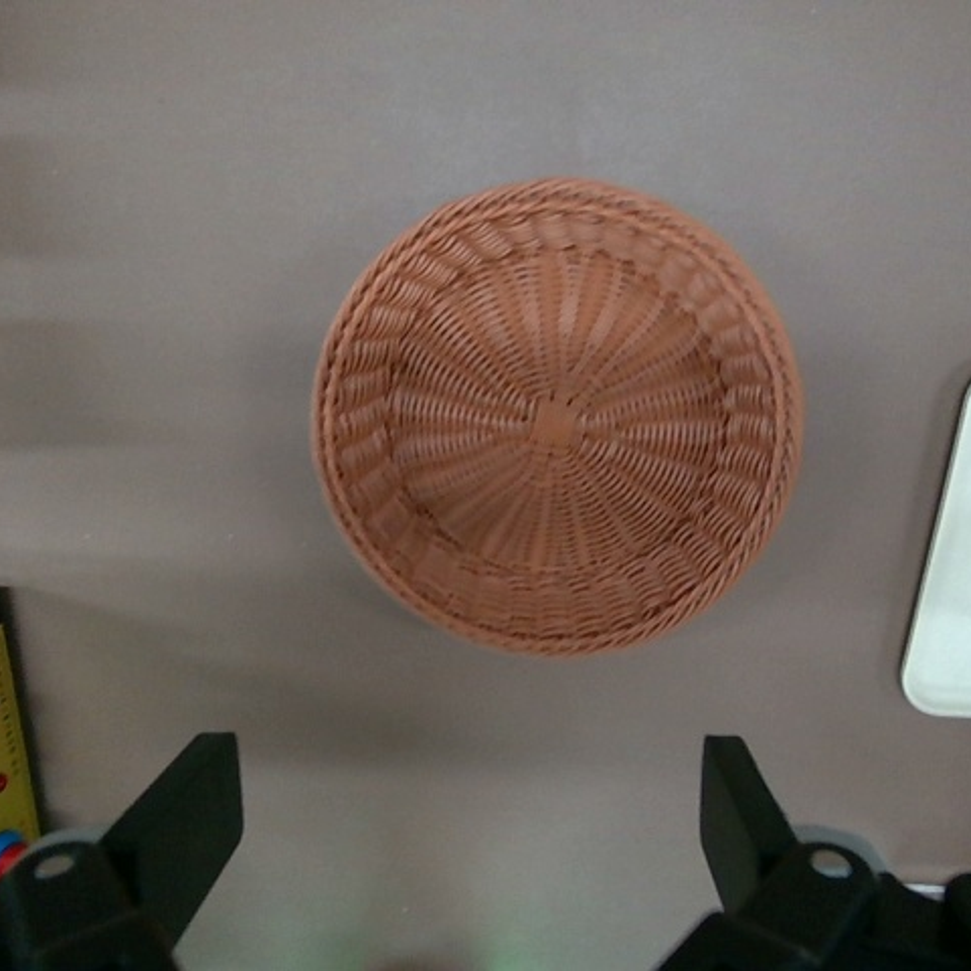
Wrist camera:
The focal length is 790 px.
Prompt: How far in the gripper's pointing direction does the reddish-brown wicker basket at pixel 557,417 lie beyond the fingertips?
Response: 36.0 cm in the pointing direction.

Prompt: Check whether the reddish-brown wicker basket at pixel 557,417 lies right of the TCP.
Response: yes

